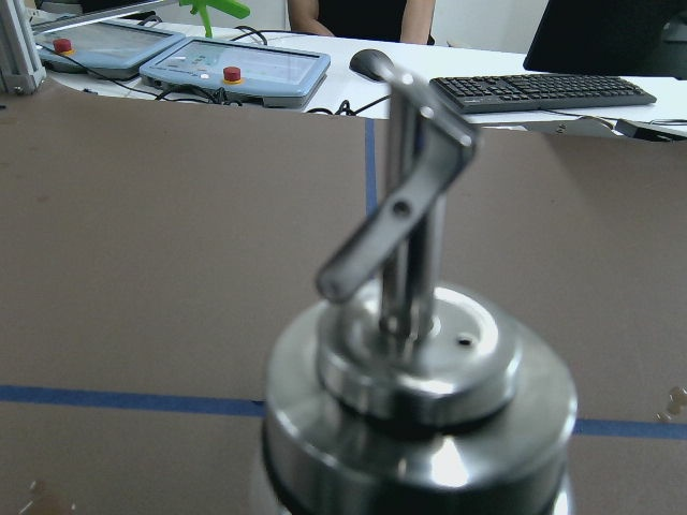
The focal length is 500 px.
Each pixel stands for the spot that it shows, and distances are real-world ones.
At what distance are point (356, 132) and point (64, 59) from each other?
60.8 cm

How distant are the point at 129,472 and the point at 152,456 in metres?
0.012

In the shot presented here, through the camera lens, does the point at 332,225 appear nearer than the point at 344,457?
No

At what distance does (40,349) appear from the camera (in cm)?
29.1

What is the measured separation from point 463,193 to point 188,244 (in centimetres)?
25.4

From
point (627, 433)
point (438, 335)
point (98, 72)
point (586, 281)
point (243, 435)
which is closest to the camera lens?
point (438, 335)

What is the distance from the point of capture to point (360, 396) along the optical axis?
142mm

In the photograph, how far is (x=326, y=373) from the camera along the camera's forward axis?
0.150m

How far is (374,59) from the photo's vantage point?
98.9cm

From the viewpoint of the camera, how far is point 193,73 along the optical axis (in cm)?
84.7

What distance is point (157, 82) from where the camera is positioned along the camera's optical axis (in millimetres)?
846

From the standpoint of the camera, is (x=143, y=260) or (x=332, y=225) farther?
(x=332, y=225)

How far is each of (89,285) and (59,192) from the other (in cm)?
12.9

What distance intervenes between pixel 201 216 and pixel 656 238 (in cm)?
39.6

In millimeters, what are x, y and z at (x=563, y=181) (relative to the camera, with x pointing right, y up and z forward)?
(223, 76, 507)

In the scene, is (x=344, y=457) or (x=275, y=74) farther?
(x=275, y=74)

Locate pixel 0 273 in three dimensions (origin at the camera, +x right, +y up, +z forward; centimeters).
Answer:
(-23.5, -1.2, 33.8)

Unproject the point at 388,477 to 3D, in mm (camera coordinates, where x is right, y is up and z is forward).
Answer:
(12, -60, 134)

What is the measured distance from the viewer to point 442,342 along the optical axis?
0.496 feet

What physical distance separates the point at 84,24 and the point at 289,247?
2.804ft

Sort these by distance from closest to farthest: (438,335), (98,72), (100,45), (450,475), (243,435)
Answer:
(450,475), (438,335), (243,435), (98,72), (100,45)

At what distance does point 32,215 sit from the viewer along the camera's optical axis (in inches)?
15.37

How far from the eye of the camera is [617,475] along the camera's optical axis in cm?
25.9
